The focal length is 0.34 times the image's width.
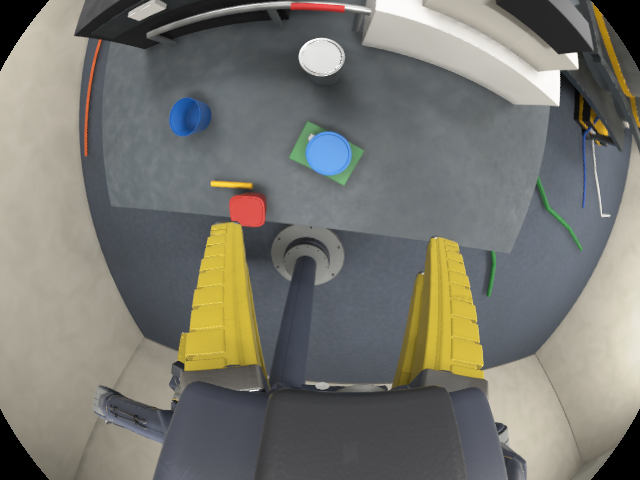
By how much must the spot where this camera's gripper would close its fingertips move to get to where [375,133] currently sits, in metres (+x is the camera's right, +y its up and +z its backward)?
(0.122, 0.265, -0.321)

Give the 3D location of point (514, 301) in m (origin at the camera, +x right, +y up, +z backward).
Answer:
(2.405, -0.761, -1.861)

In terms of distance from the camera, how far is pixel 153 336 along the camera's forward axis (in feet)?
8.209

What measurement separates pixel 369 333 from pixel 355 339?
0.168 meters

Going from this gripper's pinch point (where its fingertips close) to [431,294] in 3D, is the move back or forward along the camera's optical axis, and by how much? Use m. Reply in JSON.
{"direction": "back", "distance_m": 0.061}

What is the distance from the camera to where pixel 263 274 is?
1744mm

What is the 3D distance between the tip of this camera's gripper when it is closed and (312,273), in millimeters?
1211

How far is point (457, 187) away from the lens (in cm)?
51.3

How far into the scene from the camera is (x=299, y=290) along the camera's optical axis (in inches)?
45.47

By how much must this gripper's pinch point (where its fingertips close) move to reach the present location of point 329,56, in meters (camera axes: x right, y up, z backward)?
(0.007, 0.343, -0.151)

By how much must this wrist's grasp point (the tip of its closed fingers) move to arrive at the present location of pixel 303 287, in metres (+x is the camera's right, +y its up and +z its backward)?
(-0.101, -0.252, -1.036)

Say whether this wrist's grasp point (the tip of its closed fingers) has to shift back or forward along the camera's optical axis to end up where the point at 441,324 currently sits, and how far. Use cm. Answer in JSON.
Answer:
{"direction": "back", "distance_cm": 7.7}

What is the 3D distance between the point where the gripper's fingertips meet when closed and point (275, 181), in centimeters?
43.8

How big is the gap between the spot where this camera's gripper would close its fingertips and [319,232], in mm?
1347

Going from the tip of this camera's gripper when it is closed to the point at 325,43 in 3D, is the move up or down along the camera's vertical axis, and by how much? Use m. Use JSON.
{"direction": "up", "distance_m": 0.369}

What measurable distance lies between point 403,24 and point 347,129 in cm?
27.9

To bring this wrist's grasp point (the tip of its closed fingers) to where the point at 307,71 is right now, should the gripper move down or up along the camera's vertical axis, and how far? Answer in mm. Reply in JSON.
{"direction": "up", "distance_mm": 315}

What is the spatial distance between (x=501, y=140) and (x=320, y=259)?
124.9cm

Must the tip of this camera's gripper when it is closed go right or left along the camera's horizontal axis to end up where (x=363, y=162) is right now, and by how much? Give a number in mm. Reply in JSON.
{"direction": "right", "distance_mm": 96}

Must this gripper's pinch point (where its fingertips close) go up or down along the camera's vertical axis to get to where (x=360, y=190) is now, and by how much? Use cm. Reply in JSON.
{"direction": "up", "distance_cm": 13.6}
